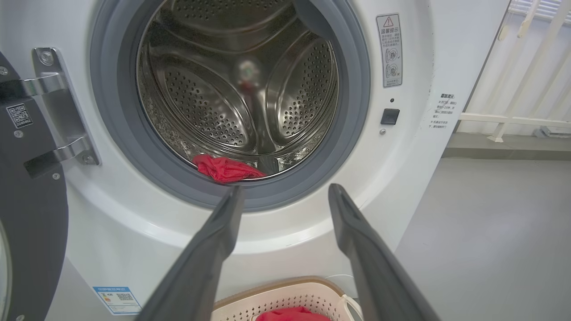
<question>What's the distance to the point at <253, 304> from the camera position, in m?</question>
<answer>0.42 meters</answer>
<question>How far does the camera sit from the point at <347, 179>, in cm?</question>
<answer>35 centimeters</answer>
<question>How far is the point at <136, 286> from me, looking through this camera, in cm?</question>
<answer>40 centimeters</answer>
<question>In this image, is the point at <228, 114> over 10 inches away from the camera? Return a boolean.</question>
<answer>true</answer>
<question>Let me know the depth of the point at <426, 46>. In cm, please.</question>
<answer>25 centimeters</answer>
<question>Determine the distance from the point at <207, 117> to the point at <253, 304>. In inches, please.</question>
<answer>19 inches</answer>
